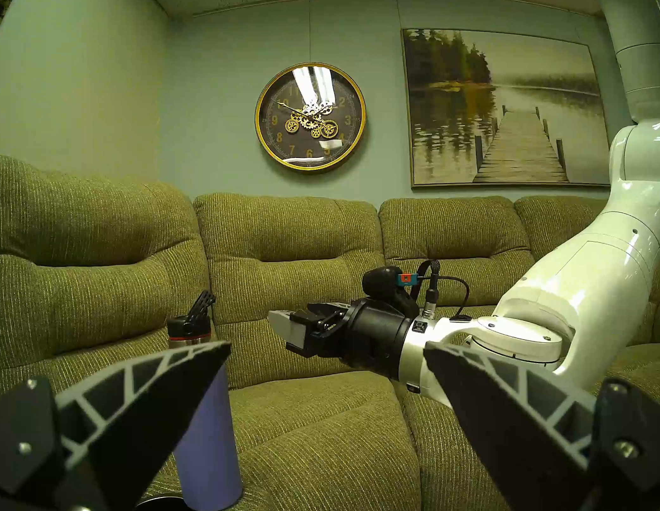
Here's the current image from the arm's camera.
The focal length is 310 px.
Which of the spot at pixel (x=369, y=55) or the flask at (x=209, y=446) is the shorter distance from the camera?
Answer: flask at (x=209, y=446)
